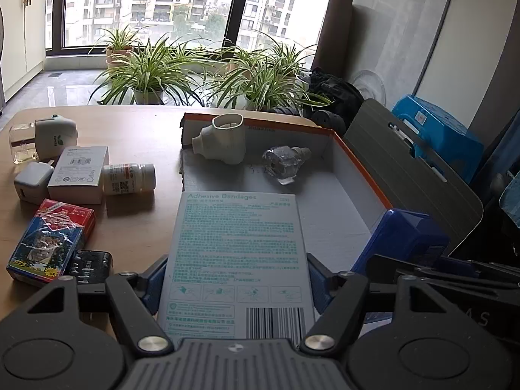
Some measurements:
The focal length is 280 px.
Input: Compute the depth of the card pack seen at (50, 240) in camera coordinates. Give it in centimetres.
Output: 20.3 centimetres.
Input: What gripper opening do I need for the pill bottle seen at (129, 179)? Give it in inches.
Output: 1.3 inches.
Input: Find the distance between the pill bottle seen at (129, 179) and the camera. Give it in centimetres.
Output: 27.3 centimetres.
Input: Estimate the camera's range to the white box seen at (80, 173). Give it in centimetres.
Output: 26.2 centimetres.
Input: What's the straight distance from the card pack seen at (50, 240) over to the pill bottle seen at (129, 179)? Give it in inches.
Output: 4.1 inches.
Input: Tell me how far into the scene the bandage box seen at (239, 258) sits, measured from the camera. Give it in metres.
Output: 0.129 metres.
